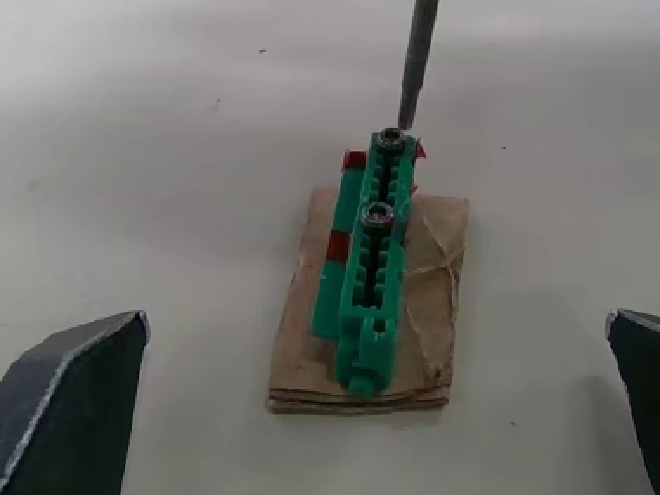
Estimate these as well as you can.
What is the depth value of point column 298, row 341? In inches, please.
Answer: About 4.0 in
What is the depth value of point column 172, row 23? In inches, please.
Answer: About 7.2 in
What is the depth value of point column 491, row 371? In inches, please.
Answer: About 4.1 in
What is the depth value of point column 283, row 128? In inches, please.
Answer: About 5.8 in
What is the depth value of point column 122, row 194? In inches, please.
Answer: About 5.2 in
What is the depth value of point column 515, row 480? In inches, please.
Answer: About 3.6 in
